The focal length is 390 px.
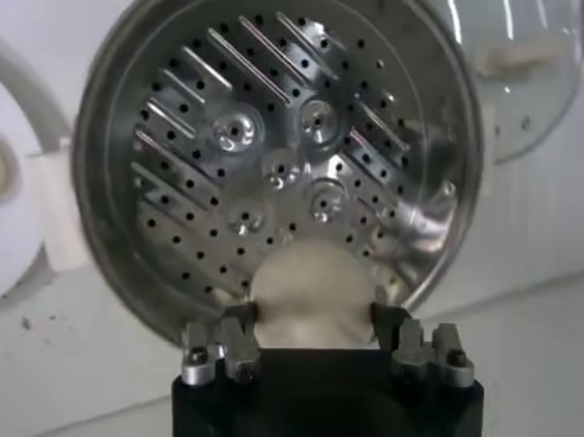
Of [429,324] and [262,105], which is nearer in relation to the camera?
[262,105]

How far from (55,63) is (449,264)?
16.74 inches

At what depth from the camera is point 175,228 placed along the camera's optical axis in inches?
12.49

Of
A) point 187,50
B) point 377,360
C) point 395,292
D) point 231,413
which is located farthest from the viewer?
point 395,292

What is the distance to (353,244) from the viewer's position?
1.189ft

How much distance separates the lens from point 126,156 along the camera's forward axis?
0.290 metres

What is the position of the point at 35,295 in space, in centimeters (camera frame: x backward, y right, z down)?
(-44.9, -29.7, 8.9)

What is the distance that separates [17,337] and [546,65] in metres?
0.767

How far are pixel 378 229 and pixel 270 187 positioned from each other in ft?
0.365

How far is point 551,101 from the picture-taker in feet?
1.813

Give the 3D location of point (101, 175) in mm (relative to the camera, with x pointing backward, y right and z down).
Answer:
(-266, -130, -30)

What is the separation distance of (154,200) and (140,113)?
0.066m

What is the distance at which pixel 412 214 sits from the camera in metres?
0.360

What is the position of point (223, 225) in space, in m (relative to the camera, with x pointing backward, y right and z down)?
(-0.329, -0.058, 0.006)

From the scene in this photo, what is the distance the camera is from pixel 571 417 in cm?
41.3

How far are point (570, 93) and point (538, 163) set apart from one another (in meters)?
0.107

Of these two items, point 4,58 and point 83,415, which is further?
point 83,415

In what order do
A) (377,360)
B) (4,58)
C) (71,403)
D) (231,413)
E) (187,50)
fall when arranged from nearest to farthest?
(231,413)
(377,360)
(187,50)
(4,58)
(71,403)

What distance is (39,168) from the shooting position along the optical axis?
25.1 centimetres

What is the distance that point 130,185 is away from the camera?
29.5 cm

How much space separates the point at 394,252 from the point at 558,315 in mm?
391

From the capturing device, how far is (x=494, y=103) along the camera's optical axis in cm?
53.1

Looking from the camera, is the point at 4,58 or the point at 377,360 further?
the point at 4,58
